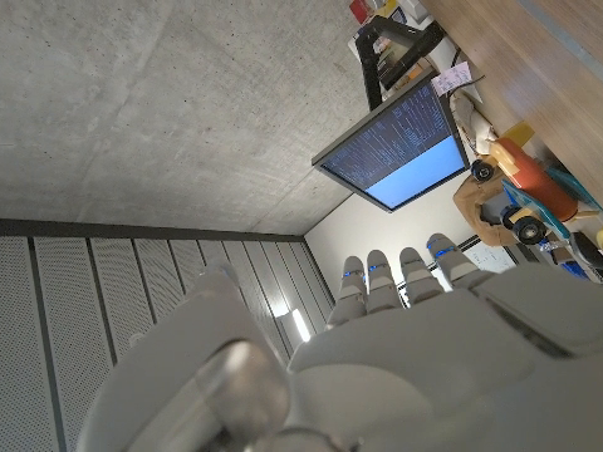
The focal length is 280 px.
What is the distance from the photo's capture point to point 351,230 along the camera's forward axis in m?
2.588

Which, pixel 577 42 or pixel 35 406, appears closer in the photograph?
pixel 577 42

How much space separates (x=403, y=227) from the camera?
7.617ft

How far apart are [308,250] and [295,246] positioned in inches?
7.20

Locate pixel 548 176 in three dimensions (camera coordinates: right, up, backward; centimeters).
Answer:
(54.3, 10.0, -58.6)

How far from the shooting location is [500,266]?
5.627ft

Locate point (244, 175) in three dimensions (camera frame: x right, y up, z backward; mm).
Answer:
(-334, 275, -1699)

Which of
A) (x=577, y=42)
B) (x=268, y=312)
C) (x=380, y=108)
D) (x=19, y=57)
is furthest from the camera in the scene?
(x=268, y=312)

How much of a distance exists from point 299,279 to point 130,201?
1.382m

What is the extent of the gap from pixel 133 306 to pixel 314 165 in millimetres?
1148

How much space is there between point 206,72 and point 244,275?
1.239 meters

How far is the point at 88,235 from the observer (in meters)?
1.430

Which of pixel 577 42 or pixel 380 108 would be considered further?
pixel 380 108

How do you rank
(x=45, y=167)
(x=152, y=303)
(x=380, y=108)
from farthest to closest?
(x=152, y=303) > (x=45, y=167) > (x=380, y=108)

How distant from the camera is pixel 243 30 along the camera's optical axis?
3.467ft

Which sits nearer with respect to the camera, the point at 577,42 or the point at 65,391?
the point at 577,42

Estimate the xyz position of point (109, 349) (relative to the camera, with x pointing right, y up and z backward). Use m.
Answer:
(-0.812, -0.488, -1.214)

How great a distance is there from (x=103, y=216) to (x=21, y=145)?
0.486 m

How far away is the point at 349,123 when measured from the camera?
5.774 ft

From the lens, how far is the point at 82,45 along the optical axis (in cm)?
90.1

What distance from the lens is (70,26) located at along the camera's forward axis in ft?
2.803

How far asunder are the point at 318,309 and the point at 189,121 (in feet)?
5.522

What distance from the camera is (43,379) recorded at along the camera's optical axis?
1032 mm
